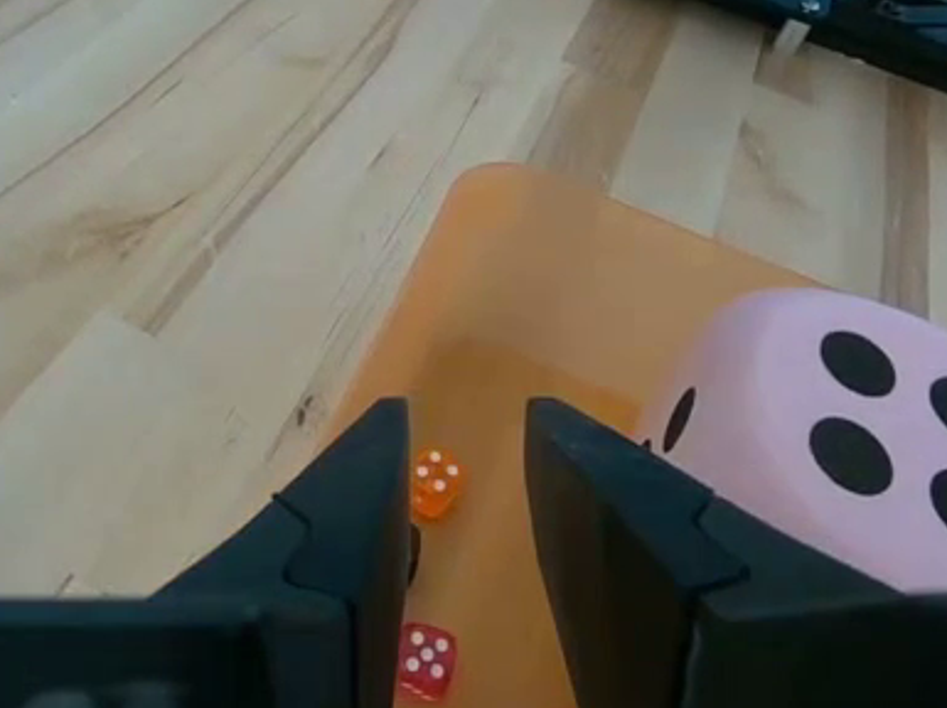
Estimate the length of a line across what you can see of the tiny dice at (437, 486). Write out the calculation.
Physical size ≈ 1.8 cm
Edge pixels: (437, 451), (437, 517)
Apparent size = 517 - 451 = 66 px
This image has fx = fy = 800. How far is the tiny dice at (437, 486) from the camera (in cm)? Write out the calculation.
Depth = focal length × physical size / apparent size = 800 × 1.8 / 66 = 21.8 cm
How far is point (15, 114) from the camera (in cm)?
29.9
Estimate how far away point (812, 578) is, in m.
0.060
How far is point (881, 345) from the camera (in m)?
0.181
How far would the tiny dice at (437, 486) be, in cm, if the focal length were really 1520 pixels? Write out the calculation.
Depth = focal length × physical size / apparent size = 1520 × 1.8 / 66 = 41.5 cm
